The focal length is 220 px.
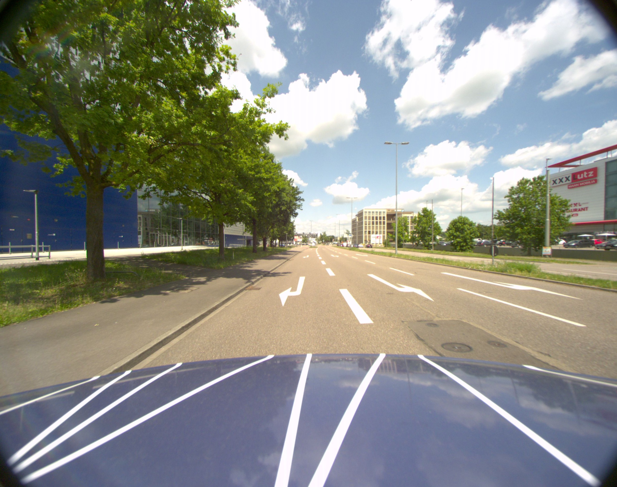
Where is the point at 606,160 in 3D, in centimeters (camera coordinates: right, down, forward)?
(8664, -2494, 6323)

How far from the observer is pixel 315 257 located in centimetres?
2714

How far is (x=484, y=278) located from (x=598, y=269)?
14506 millimetres

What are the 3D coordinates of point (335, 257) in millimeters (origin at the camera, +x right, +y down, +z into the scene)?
(2988, 1369, 25230)

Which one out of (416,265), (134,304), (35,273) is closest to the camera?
(134,304)

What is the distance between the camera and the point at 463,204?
4855 cm

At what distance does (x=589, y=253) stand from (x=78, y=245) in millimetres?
57306

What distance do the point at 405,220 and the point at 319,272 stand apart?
208 ft

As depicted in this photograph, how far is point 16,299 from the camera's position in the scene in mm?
5903

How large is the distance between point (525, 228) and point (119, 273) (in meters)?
38.0

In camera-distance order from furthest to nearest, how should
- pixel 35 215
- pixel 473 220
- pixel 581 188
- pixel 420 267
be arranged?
pixel 581 188 → pixel 473 220 → pixel 35 215 → pixel 420 267

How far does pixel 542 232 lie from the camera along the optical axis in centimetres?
2578

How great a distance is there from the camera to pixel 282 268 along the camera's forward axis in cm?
1560

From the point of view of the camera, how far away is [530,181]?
2710 centimetres

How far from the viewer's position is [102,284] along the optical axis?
25.3 feet

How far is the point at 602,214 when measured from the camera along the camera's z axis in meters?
64.3

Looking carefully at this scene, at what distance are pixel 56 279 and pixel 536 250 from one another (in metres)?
42.9

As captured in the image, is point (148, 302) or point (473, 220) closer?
point (148, 302)

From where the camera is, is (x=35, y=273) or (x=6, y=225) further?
(x=6, y=225)

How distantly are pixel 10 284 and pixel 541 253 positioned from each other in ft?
140

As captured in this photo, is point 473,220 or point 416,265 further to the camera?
point 473,220

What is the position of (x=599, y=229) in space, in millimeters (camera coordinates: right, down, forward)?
(86746, -4952, 64918)

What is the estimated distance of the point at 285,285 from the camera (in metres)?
8.95
